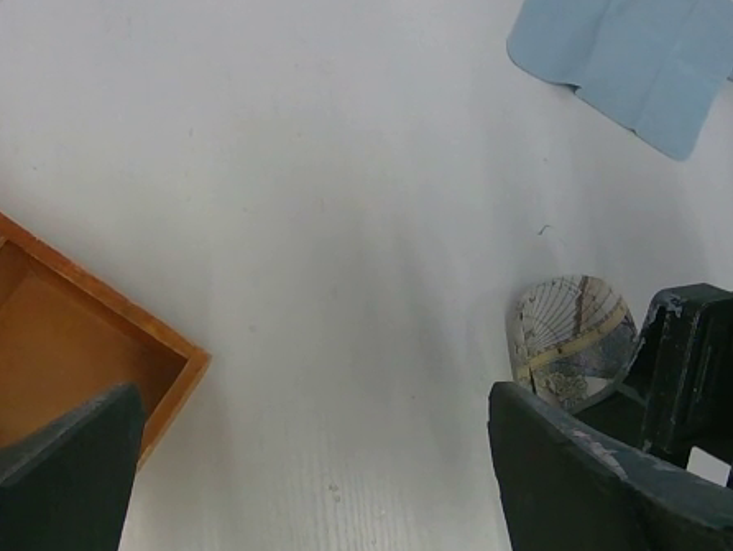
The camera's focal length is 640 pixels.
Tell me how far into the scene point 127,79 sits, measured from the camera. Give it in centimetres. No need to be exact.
The camera is separated from point 127,79 by 31 centimetres.

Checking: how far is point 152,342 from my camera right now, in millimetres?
The depth of point 152,342 is 257 millimetres.

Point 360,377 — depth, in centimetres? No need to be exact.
From the lens, point 360,377 is about 30 centimetres away.

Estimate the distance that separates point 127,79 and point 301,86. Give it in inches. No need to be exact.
In the real scene, point 127,79 and point 301,86 are separated by 3 inches, point to point.

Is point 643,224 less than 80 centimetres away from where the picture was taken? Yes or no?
Yes

